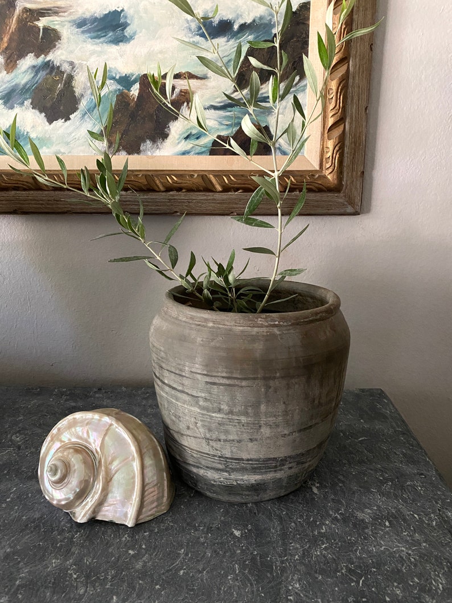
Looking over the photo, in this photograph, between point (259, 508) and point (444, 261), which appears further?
point (444, 261)

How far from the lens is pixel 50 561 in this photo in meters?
0.41

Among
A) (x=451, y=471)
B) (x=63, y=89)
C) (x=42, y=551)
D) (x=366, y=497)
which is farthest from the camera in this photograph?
(x=451, y=471)

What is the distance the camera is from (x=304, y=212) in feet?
2.25

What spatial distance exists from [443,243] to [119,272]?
1.78 ft

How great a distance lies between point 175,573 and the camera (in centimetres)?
40

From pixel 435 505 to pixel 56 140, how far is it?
2.31 ft

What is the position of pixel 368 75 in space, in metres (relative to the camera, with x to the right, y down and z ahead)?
(0.21, -0.33, 0.63)

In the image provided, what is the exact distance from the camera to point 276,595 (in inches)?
15.0

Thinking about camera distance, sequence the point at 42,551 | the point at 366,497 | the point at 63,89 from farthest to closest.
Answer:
the point at 63,89, the point at 366,497, the point at 42,551

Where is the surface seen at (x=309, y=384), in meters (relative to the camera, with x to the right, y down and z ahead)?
(0.08, 0.08, 0.44)

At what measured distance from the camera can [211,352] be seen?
429 millimetres

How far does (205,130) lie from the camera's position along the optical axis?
480mm

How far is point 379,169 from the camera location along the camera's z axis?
0.69 metres

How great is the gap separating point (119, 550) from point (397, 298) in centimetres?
56

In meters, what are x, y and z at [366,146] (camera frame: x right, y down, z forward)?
(0.22, -0.24, 0.67)

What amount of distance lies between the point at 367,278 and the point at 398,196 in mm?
140

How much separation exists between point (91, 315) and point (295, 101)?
494 millimetres

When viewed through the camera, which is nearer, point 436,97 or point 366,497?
point 366,497

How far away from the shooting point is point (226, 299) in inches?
21.9

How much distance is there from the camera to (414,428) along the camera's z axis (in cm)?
80

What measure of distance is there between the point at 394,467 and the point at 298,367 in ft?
0.80

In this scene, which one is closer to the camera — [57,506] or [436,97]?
[57,506]
